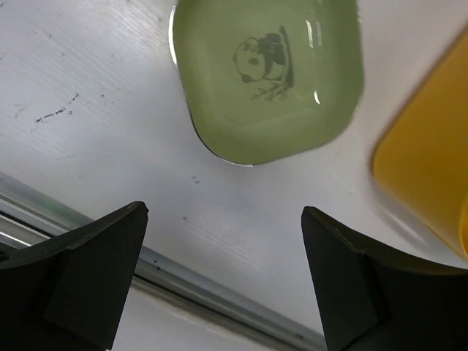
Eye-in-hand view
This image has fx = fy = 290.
Report the depth value at the green plate at (272, 76). Report lengths in cm. Reply in plain English.

The depth of the green plate at (272, 76) is 25 centimetres.

How far to the left or right of where the gripper is pointing is the green plate at (272, 76) (cm)? Reply in plain English.

The side offset from the fingertips to the green plate at (272, 76) works out to 4 centimetres to the right.

